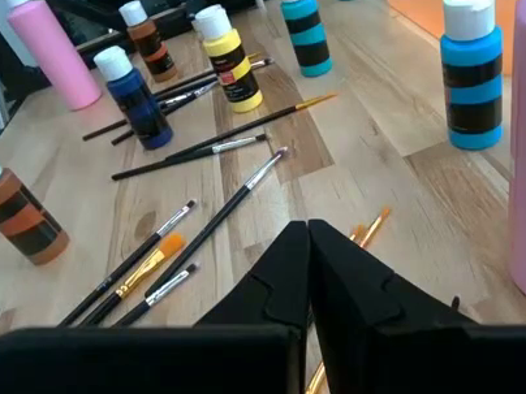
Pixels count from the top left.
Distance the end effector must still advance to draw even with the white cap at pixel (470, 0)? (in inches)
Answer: 5.9 inches
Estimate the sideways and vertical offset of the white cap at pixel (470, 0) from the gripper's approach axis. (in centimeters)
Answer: 9.7 centimeters to the right; 5.8 centimeters up
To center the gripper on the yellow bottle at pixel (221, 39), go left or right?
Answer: left
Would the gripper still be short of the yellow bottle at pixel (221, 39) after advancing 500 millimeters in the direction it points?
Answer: no
